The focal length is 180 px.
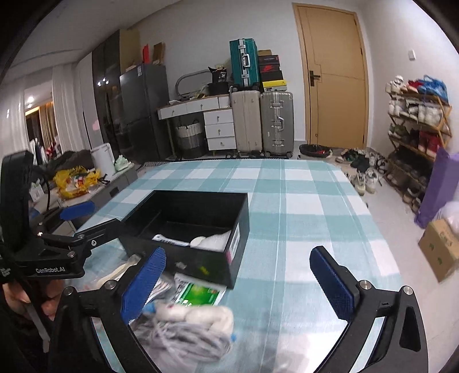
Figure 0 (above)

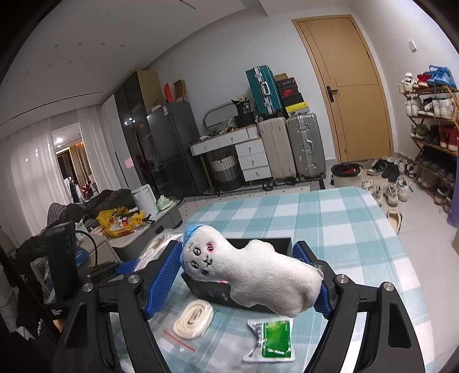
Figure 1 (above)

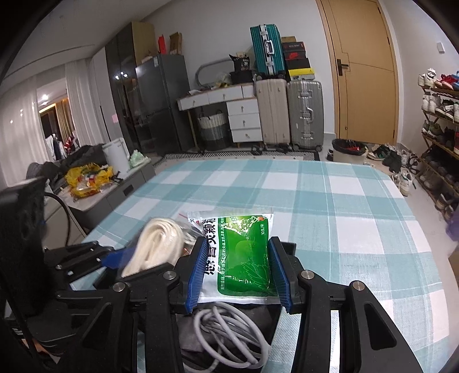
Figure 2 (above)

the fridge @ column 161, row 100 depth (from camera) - 185.5 cm
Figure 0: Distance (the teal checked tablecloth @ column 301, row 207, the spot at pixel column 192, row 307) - 27.9 cm
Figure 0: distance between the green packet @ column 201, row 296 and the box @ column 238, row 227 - 9.8 cm
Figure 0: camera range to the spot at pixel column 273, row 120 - 170.8 cm
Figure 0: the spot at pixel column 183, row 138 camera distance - 203.6 cm
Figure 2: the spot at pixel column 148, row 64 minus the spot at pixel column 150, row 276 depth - 143.0 cm
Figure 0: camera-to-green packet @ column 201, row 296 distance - 18.6 cm
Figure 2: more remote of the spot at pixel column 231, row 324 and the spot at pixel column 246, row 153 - the spot at pixel column 246, row 153
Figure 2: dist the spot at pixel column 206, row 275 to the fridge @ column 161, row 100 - 238.7 cm
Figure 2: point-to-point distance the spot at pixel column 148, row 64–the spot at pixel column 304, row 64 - 186.9 cm
